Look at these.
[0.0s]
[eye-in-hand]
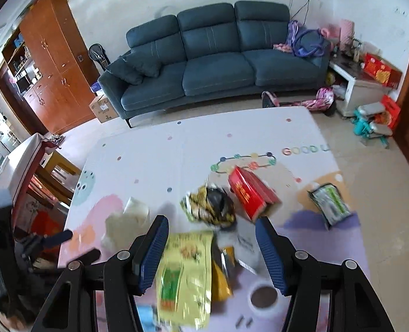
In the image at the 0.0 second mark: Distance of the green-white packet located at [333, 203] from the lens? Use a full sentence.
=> The distance between the camera and the green-white packet located at [333, 203] comes out to 11.4 inches.
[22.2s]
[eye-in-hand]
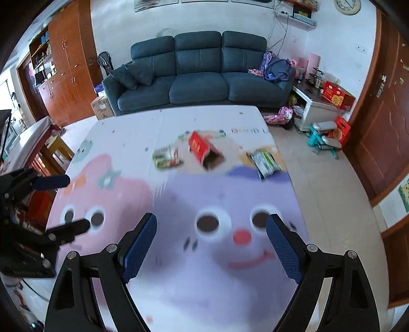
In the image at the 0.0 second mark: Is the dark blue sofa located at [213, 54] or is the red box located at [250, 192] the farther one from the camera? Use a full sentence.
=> From the camera's viewpoint, the farther of the dark blue sofa located at [213, 54] and the red box located at [250, 192] is the dark blue sofa.
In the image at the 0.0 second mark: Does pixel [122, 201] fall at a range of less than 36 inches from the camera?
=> yes
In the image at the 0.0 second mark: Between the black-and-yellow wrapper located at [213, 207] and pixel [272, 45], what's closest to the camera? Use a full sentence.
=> Depth-wise, of the black-and-yellow wrapper located at [213, 207] and pixel [272, 45], the nearer is the black-and-yellow wrapper located at [213, 207].
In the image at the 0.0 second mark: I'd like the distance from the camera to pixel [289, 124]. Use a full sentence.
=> Looking through the camera, pixel [289, 124] is about 17.5 inches away.
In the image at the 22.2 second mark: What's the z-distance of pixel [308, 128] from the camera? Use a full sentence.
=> Measured from the camera, pixel [308, 128] is 65.0 inches away.
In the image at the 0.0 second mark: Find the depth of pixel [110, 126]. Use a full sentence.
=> As far as I can tell, pixel [110, 126] is 78.3 inches from the camera.
